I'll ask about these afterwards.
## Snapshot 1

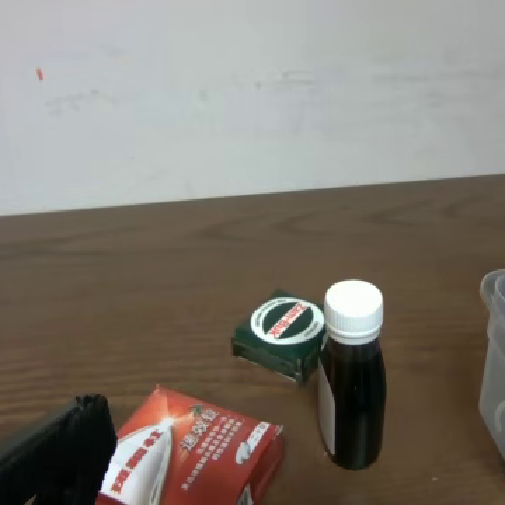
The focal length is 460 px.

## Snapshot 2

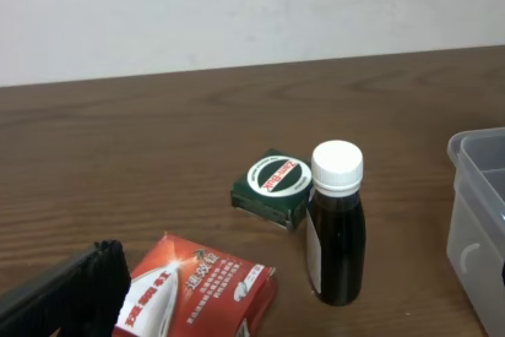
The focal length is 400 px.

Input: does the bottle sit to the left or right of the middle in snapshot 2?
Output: right
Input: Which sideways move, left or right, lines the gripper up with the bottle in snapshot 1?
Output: right
